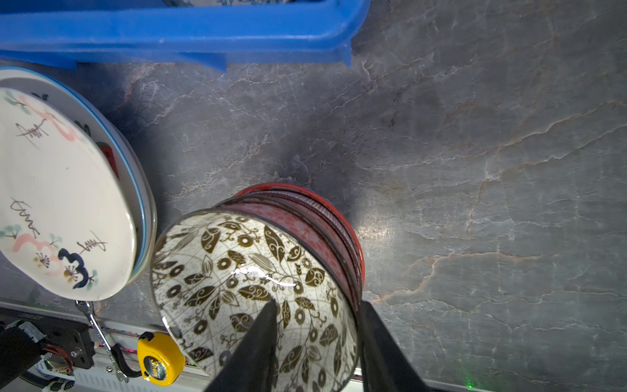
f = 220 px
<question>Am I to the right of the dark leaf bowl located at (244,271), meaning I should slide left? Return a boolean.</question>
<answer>true</answer>
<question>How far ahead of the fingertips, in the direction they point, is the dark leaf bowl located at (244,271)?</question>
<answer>Looks like 5.7 cm.</answer>
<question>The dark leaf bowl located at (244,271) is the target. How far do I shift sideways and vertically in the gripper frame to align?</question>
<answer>Go 5.1 cm left and 3.5 cm down.</answer>
